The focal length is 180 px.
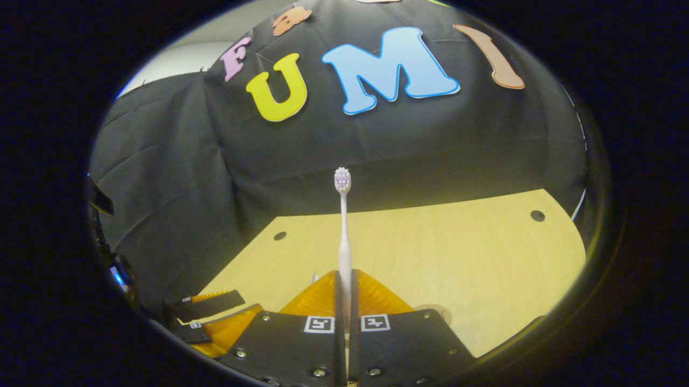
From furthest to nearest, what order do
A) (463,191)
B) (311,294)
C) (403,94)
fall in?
(463,191) → (403,94) → (311,294)

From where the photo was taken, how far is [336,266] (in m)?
0.39

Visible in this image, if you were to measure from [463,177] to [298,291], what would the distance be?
56.2 cm

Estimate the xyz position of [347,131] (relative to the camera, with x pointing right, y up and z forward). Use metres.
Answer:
(0.010, 0.248, 0.524)

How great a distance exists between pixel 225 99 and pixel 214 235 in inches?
34.44

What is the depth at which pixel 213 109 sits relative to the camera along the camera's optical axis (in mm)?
693

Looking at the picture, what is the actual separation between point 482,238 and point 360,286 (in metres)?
0.37

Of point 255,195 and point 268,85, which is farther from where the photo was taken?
point 255,195

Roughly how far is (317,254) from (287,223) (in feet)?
0.95

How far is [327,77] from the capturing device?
0.44 meters

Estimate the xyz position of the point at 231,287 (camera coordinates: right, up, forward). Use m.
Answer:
(-0.333, -0.298, 0.364)

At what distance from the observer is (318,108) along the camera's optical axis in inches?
20.47

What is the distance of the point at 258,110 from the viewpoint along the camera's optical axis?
606 mm

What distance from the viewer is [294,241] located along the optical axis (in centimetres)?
54.2

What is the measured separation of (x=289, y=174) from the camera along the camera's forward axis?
2.364ft

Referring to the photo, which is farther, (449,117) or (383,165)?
(383,165)

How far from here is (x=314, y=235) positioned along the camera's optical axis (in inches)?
21.70

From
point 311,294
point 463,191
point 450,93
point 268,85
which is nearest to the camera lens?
point 311,294

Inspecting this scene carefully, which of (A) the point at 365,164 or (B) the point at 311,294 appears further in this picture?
(A) the point at 365,164

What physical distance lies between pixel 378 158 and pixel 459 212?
0.31 meters

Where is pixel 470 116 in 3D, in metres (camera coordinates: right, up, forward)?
(0.332, 0.247, 0.321)

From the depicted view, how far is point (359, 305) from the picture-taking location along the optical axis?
0.09 metres

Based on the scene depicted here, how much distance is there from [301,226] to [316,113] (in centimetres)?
46.7
